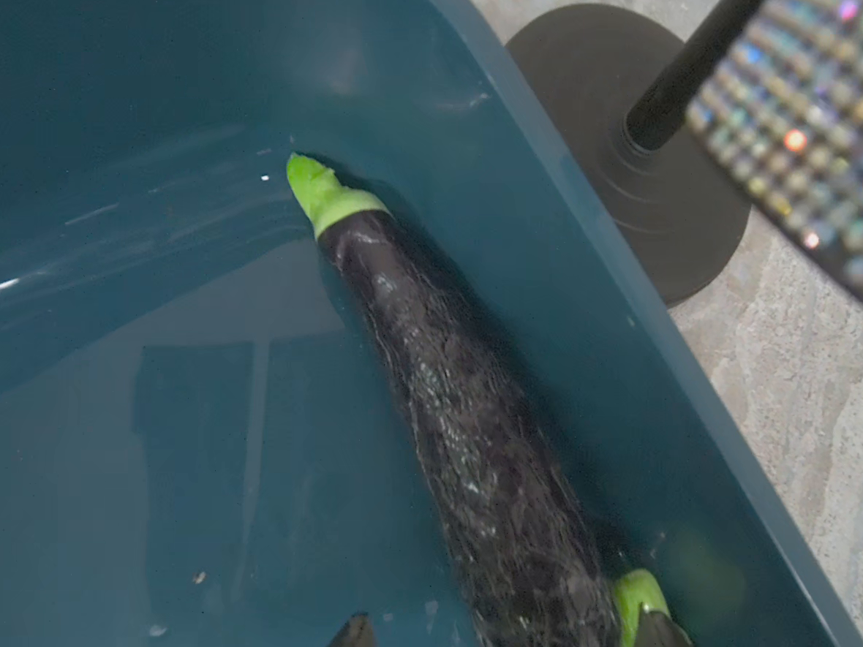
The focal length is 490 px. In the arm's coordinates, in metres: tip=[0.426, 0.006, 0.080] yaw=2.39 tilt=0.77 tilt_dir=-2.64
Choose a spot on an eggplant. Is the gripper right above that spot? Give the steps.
Eggplant: pixel (528, 569)
Where the gripper would land: (477, 606)
Gap right in the picture ≈ 0.008 m
Gap up in the picture ≈ 0.009 m
Picture right, in the arm's axes = (cos(yaw), sin(yaw)) = (cos(2.39), sin(2.39)) = (-0.731, 0.683)
Picture up, in the arm's axes = (-sin(yaw), cos(yaw)) = (-0.683, -0.731)
Move = gap right × picture right + gap up × picture up = 0.008 × (-0.731, 0.683) + 0.009 × (-0.683, -0.731) = (-0.012, -0.001) m
New position = tip + move = (0.426, 0.006) + (-0.012, -0.001) = (0.414, 0.005) m
Length of the move = √((-0.012)² + (-0.001)²) = 0.012 m
Lined up (within 0.02 m)? 0.012 < 0.02, so yes
